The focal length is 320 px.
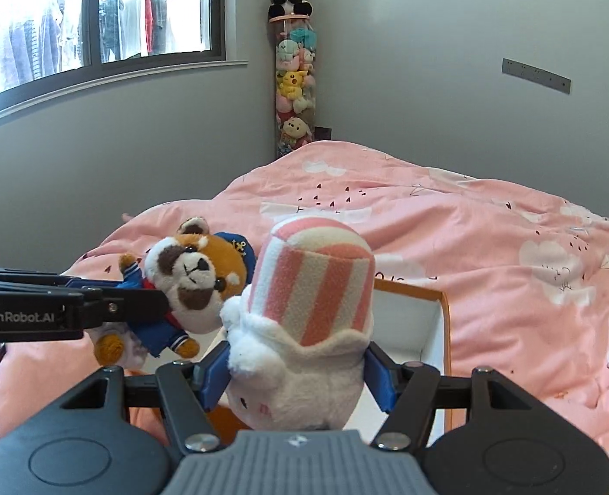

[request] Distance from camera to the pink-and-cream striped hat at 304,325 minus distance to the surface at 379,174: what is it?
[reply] -802mm.
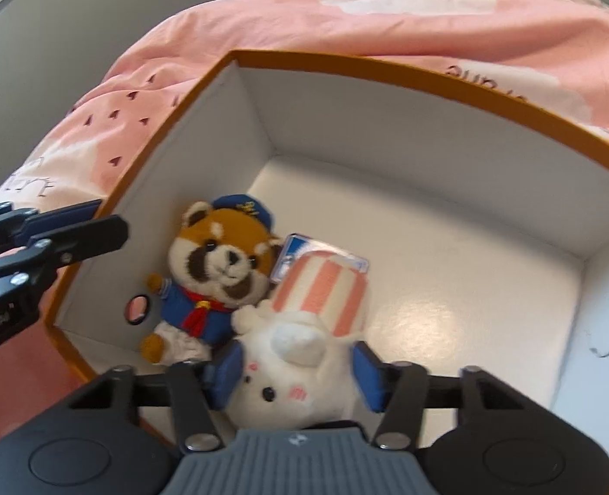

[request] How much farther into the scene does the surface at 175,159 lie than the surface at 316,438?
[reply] 148mm.
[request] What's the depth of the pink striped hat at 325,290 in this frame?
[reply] 138mm.
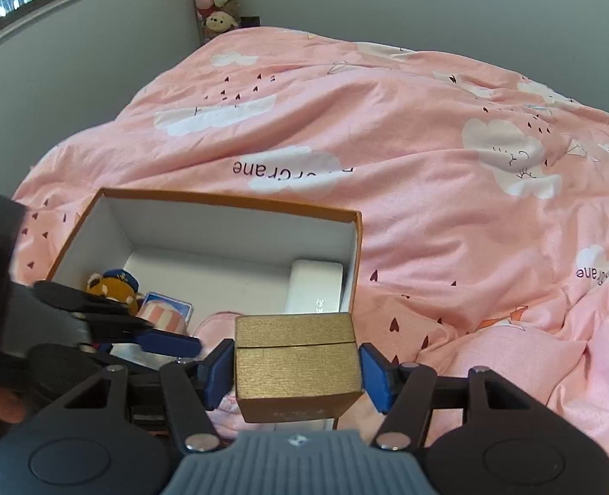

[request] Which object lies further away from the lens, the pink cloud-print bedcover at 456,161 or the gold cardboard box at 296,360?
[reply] The pink cloud-print bedcover.
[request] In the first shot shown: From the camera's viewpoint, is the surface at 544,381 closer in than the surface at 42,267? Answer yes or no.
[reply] Yes.
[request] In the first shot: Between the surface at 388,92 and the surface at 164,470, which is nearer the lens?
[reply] The surface at 164,470.
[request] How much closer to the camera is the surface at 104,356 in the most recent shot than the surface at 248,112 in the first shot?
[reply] 1779mm.
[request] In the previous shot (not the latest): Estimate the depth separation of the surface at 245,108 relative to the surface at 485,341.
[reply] 47mm.
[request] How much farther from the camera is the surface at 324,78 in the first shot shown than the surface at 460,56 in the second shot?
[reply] 1746mm.
